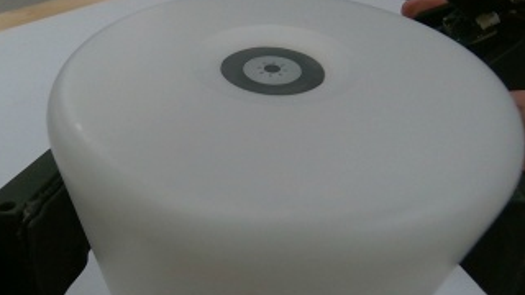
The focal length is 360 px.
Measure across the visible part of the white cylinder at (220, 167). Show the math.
Actual size ≈ 7.1 cm
Opposite edges: (59, 167), (520, 167)
Size in pixels = 520 − 59 = 461 px
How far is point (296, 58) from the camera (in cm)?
6.9
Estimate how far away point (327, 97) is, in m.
0.061
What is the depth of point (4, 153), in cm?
22.2
